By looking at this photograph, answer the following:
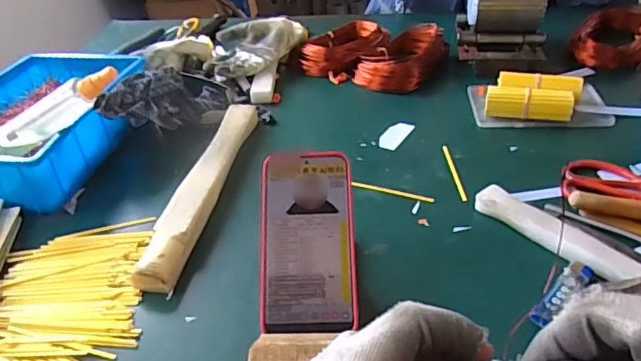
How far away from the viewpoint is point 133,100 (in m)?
0.70

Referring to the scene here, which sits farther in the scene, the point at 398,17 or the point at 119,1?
the point at 119,1

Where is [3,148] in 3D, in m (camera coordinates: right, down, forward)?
(-0.364, -0.037, 0.609)

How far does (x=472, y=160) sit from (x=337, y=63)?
12.97 inches

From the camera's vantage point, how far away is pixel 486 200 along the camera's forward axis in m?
0.57

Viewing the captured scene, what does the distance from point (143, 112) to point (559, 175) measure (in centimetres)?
52.2

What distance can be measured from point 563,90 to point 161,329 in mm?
586

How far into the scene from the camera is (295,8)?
2629 millimetres

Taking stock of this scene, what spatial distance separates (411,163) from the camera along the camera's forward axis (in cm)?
66.7

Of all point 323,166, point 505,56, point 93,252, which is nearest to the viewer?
point 323,166

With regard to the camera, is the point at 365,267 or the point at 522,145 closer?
the point at 365,267

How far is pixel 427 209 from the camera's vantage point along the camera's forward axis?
0.60 metres

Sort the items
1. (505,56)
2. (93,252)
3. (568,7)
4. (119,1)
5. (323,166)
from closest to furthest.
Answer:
1. (323,166)
2. (93,252)
3. (505,56)
4. (568,7)
5. (119,1)

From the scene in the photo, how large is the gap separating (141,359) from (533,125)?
564 millimetres

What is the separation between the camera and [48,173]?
60.6 cm

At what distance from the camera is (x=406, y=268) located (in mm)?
521

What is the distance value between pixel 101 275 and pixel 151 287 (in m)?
0.07

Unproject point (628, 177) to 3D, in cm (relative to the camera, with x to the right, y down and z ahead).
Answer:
(34.7, -0.4, 59.6)

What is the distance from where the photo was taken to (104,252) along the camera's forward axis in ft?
1.84

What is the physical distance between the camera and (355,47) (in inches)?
36.49

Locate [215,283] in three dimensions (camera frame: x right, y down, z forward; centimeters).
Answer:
(-10.3, 10.2, 52.4)

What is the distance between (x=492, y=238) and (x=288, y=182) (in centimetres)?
22.8

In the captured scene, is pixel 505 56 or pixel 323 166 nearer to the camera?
pixel 323 166
